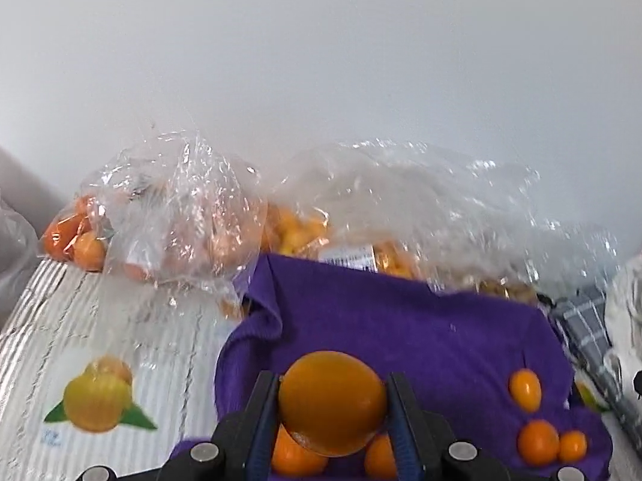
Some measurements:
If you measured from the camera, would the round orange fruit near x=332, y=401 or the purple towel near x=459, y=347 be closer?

the round orange fruit

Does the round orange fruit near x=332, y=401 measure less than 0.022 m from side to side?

No.

